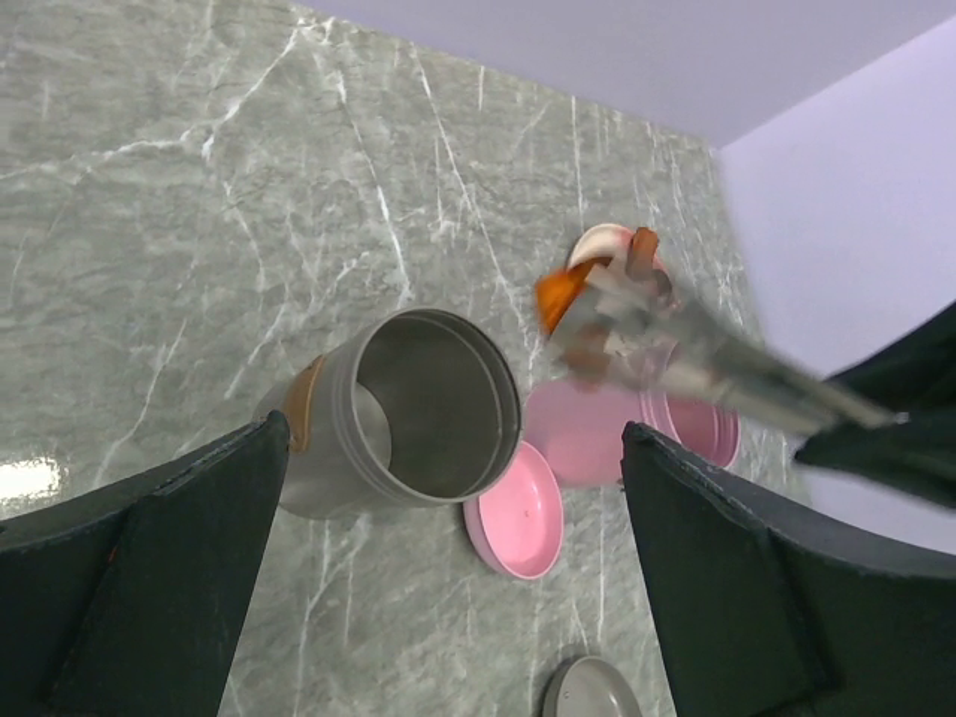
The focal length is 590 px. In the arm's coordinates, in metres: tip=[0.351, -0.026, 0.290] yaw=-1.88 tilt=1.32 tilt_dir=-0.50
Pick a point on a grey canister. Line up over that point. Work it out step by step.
Grey canister: at (404, 417)
Going straight down, the gripper lands at: (200, 520)
Gap right in the image ≈ 0.121 m
Gap up in the image ≈ 0.081 m
Image right, in the arm's axes = (cos(yaw), sin(yaw)) = (cos(-1.88), sin(-1.88)) = (-0.304, -0.953)
Image up, in the arm's axes = (-sin(yaw), cos(yaw)) = (0.953, -0.304)
Move = gap right · image right + gap up · image up = 0.121 · (-0.304, -0.953) + 0.081 · (0.953, -0.304) = (0.040, -0.140) m
Target = tip + move = (0.351, -0.026) + (0.040, -0.140) = (0.391, -0.166) m
Length of the move = √(0.040² + (-0.140)²) = 0.146 m
Lined up before moving (within 0.02 m)? 0.146 ≥ 0.02, so no
